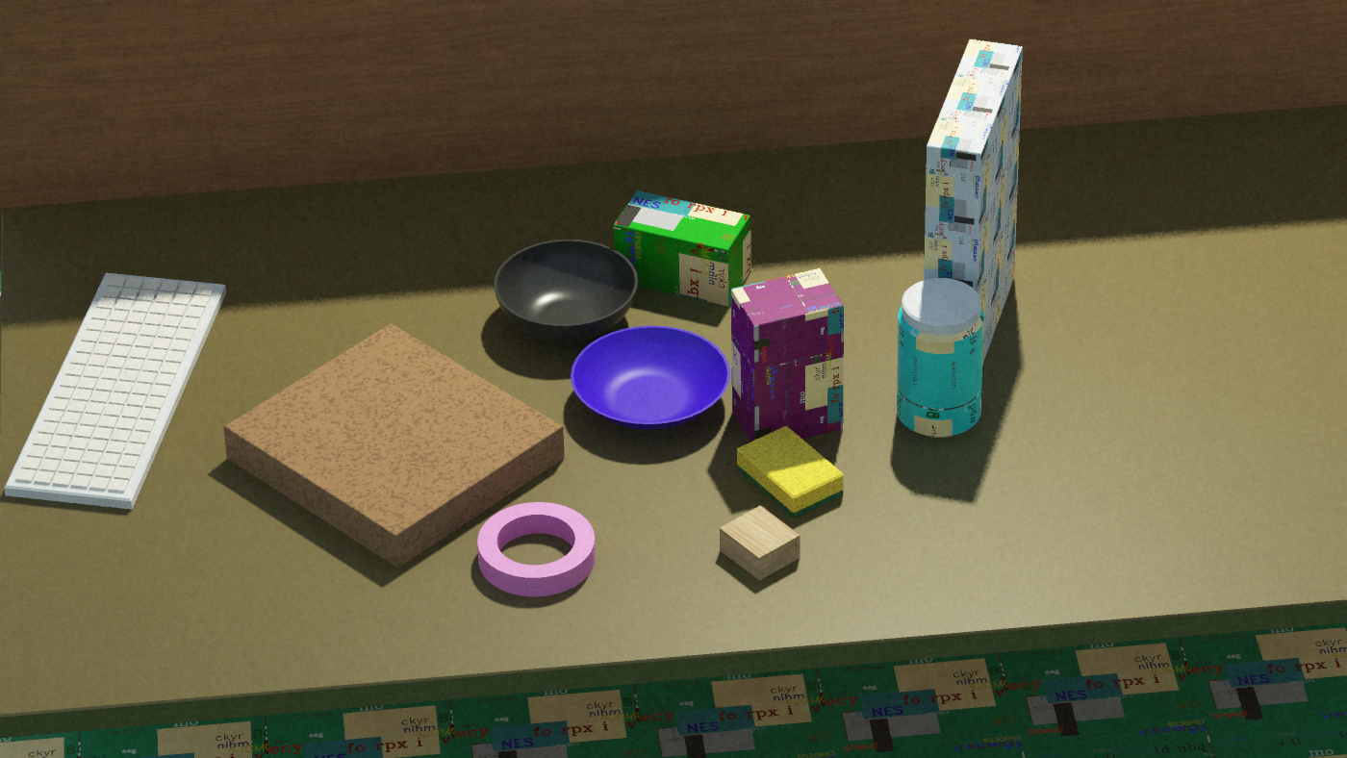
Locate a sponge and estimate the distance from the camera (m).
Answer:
[790,471], 4.497 m

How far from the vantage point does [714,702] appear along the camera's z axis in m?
5.193

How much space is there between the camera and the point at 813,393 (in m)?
4.550

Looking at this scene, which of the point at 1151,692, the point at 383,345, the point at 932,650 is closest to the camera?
the point at 932,650

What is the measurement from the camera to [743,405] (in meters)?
4.573

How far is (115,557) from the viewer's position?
4.456 meters

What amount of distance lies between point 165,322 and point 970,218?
84.9 cm

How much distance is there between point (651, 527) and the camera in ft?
14.689

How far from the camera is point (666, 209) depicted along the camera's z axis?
4.767 m

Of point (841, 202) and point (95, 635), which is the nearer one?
point (95, 635)

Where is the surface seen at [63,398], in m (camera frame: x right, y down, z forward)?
(-0.616, 0.020, 4.629)

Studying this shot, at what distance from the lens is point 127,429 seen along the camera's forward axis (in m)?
4.587

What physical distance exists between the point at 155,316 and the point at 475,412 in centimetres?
39.2

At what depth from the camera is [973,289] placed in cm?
453.2

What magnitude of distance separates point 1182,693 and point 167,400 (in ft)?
4.170

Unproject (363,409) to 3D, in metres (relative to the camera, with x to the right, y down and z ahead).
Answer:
(-0.309, 0.030, 4.564)

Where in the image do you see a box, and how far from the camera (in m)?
(977, 178), 4.480 m

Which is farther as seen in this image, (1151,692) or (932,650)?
(1151,692)

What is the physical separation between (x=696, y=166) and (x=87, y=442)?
2.547ft
